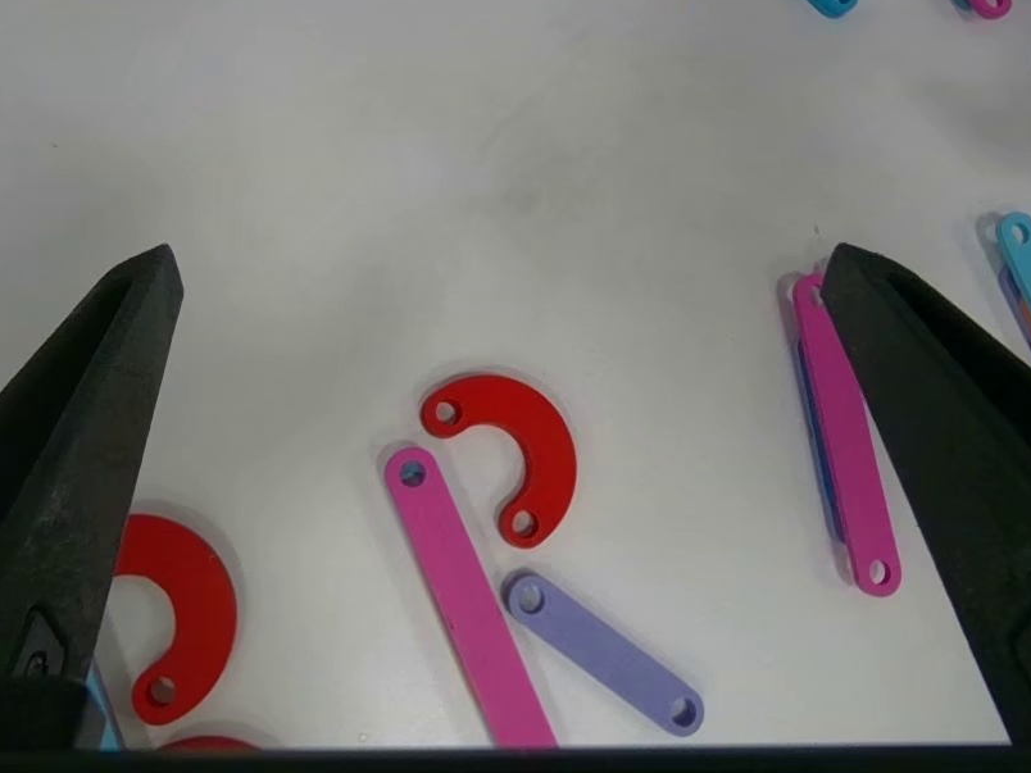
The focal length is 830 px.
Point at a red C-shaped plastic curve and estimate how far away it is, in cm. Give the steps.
Position in the image: (167, 556)
Endpoints: (165, 520), (191, 708)
Size in pixels = sqrt((191 - 165)**2 + (708 - 520)**2) = 190 px
Actual size ~ 6.2 cm
Depth = focal length * actual size / size in pixels = 830 * 6.2 / 190 = 27.1 cm
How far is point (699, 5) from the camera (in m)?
0.376
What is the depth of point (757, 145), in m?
0.365
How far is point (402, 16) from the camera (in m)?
0.350
